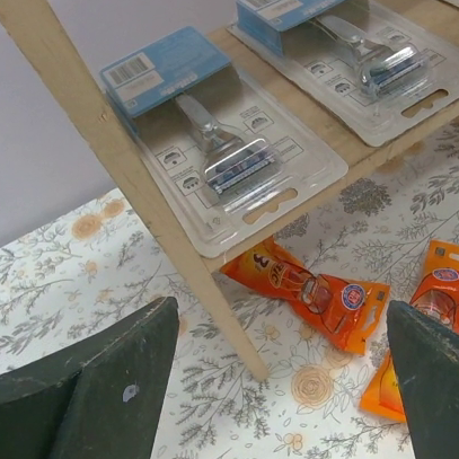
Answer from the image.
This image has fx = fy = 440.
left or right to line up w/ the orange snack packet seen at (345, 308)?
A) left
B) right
B
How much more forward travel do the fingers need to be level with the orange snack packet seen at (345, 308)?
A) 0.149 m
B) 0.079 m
A
